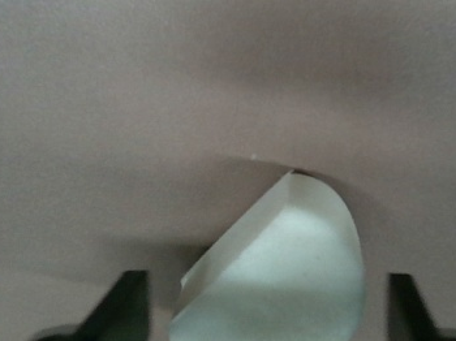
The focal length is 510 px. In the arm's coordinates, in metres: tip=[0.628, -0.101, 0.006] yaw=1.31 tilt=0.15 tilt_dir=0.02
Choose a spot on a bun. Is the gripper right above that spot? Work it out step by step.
Bun: at (269, 305)
Where the gripper would land: (266, 310)
Offset right in the picture ≈ 0.001 m
Offset up in the picture ≈ 0.015 m
Picture right, in the arm's axes = (cos(yaw), sin(yaw)) = (cos(1.31), sin(1.31)) = (0.258, 0.966)
Picture up, in the arm's axes = (-sin(yaw), cos(yaw)) = (-0.966, 0.258)
Move = offset right · picture right + offset up · picture up = 0.001 · (0.258, 0.966) + 0.015 · (-0.966, 0.258) = (-0.014, 0.005) m
New position = tip + move = (0.628, -0.101) + (-0.014, 0.005) = (0.614, -0.096) m
Length of the move = √((-0.014)² + 0.005²) = 0.015 m
Lined up (within 0.02 m)? 0.015 < 0.02, so yes
